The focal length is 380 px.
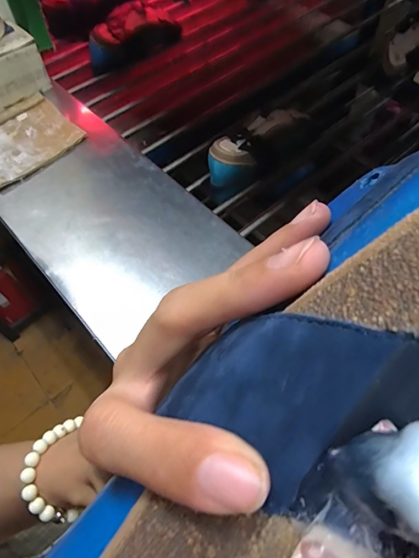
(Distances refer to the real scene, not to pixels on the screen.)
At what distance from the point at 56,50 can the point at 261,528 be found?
1.017 meters

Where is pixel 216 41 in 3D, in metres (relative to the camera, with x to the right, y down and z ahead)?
(0.020, -0.624, 0.987)

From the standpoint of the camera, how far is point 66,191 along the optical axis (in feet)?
1.876

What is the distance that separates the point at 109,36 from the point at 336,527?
0.940 m

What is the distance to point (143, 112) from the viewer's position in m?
0.834

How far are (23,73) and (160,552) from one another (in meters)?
0.802

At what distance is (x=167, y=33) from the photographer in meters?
0.881

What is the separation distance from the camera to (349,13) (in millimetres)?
1058

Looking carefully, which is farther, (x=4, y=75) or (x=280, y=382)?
(x=4, y=75)

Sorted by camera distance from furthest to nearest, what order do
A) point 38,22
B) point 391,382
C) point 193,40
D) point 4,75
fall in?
point 193,40 > point 38,22 > point 4,75 > point 391,382

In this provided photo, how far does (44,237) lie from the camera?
532 mm

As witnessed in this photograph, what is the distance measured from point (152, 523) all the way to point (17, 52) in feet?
2.564

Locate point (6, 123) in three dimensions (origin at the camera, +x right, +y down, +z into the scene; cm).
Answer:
(-35.7, -27.3, 66.4)

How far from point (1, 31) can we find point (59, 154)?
0.245m

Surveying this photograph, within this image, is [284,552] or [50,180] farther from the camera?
[50,180]

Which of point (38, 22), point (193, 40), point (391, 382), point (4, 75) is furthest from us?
point (193, 40)

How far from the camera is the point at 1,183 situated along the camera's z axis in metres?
0.585

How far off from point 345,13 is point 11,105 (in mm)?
937

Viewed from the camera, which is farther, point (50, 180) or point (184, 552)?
point (50, 180)

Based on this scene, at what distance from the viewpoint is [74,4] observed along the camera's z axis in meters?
0.915

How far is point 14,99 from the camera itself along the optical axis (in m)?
0.706

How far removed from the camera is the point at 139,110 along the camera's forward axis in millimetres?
826

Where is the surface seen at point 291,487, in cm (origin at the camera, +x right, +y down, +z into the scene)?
(1.7, 4.2, 7.8)
